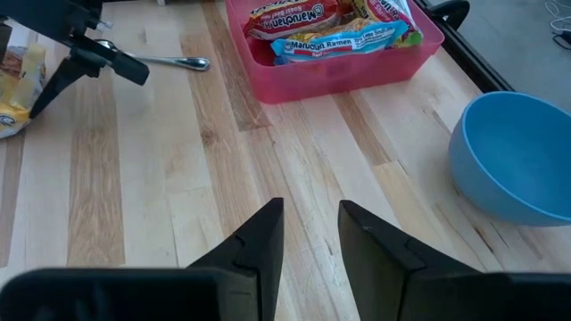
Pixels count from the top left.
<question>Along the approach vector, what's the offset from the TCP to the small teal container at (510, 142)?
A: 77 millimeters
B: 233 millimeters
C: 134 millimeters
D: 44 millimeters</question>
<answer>B</answer>
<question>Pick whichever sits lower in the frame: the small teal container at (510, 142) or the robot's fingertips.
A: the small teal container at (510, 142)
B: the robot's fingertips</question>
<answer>B</answer>
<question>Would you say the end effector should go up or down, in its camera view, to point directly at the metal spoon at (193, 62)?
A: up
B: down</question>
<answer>A</answer>
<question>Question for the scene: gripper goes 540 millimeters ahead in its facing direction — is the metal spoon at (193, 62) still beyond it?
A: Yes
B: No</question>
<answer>B</answer>
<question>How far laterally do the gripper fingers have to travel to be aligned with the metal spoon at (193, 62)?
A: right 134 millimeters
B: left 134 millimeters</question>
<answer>B</answer>
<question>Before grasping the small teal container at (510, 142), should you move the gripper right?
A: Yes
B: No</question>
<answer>A</answer>
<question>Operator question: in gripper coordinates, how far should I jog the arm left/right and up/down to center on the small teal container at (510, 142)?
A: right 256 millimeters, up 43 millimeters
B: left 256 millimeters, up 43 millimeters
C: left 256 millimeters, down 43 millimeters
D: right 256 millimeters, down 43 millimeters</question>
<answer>D</answer>
